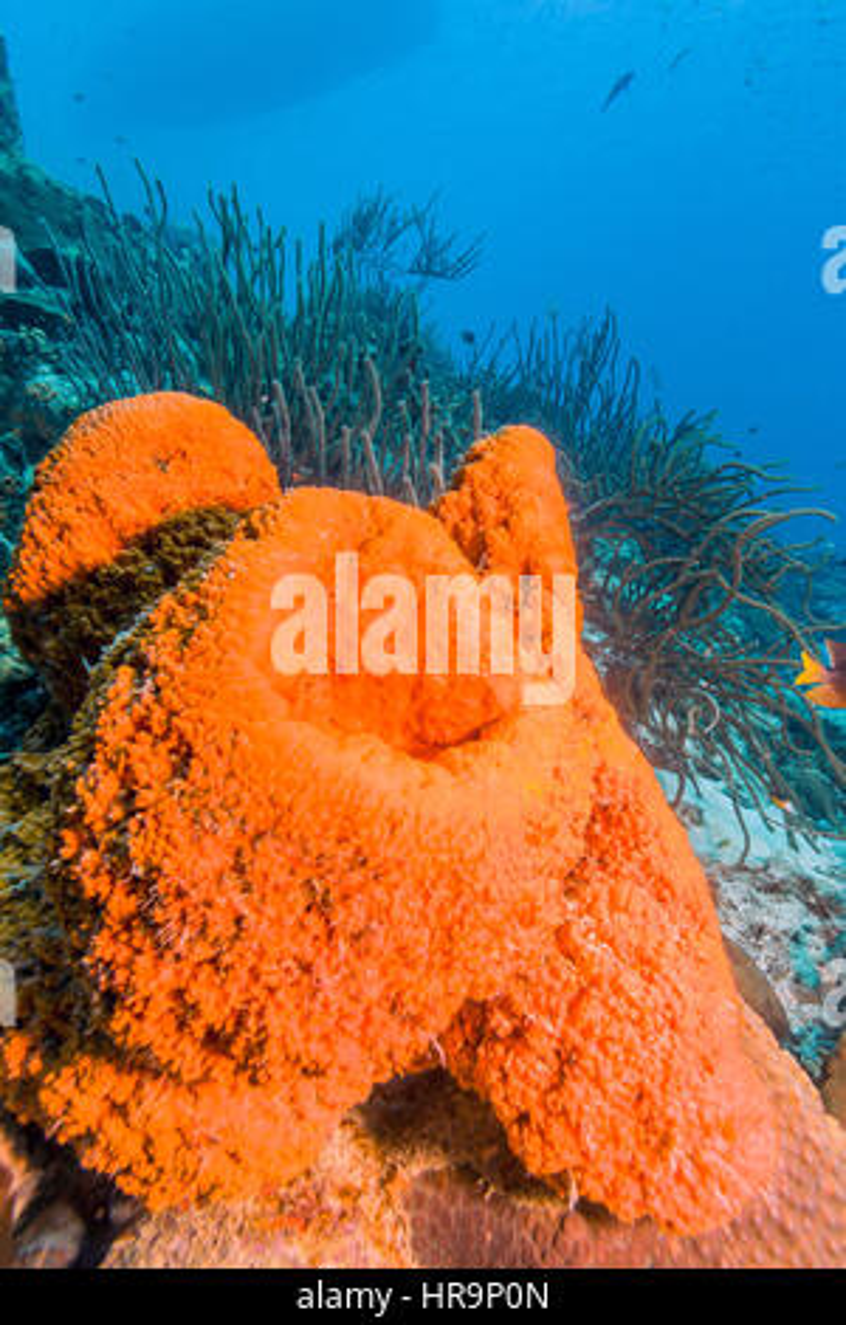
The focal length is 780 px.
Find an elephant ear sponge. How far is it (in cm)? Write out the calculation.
Location: (613, 954)
Edges: (506, 429), (669, 1230)
Apparent size = √((669 − 506)² + (1230 − 429)²) = 817 px
Real size ≈ 55.0 cm
Depth = focal length × real size ÷ apparent size = 780 × 55.0 ÷ 817 = 52.5 cm
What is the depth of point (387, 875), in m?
0.451
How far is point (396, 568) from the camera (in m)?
0.523
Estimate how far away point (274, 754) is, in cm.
44.5
